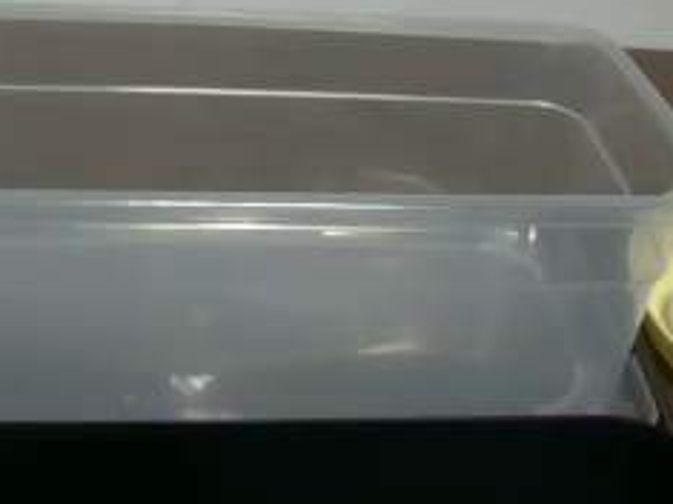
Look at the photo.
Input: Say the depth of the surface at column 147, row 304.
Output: Roughly 282 mm.
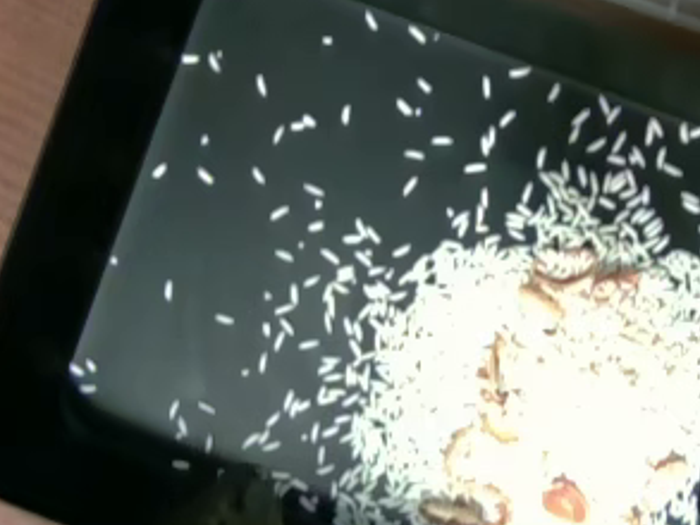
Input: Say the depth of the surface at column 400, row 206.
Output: Roughly 255 mm.
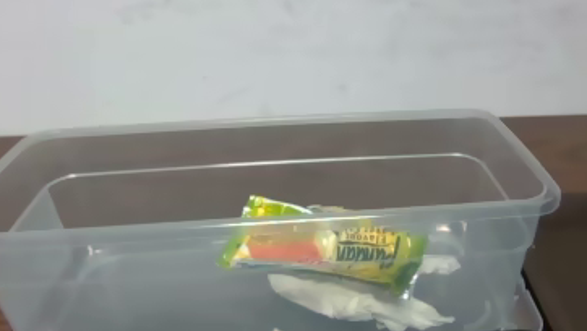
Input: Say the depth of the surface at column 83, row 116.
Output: Roughly 639 mm.
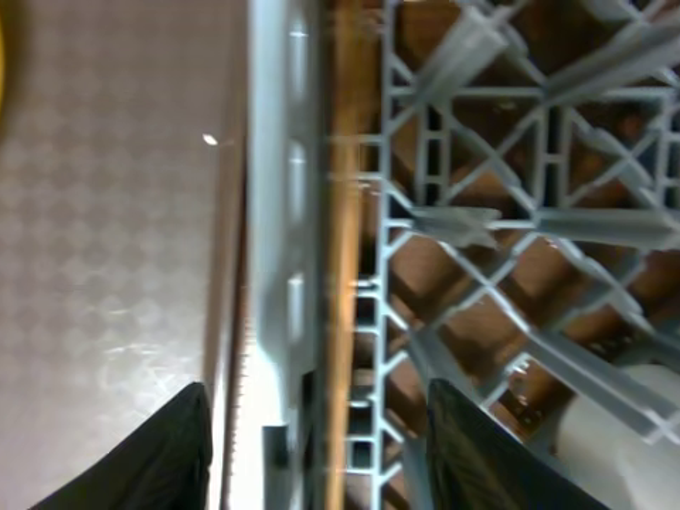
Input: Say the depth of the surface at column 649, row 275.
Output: Roughly 216 mm.
